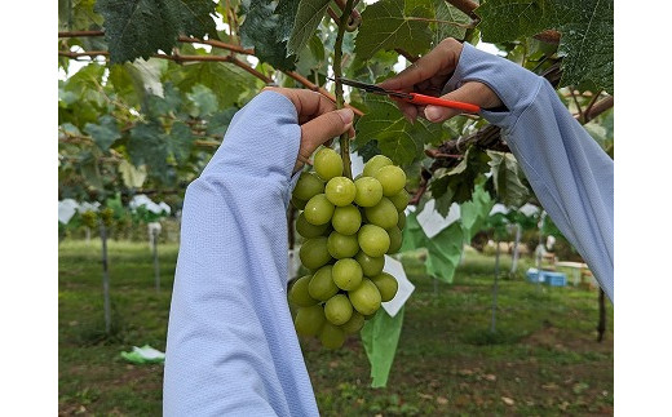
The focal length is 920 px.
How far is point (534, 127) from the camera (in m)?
0.975
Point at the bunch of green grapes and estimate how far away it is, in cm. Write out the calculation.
Location: (346, 245)
Opposite edges: (328, 346), (372, 158)
Size in the image = √((372 - 328)² + (346 - 158)²) = 193 px
Real size ≈ 20.0 cm
Depth = focal length · real size / size in the image = 920 · 20.0 / 193 = 95.3 cm
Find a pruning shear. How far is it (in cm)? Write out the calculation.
Location: (410, 96)
Opposite edges: (327, 78), (480, 110)
Size in the image = √((480 - 327)² + (110 - 78)²) = 156 px
Real size ≈ 15.7 cm
Depth = focal length · real size / size in the image = 920 · 15.7 / 156 = 92.6 cm
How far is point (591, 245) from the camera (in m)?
0.968
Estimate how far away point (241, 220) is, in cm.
81.3
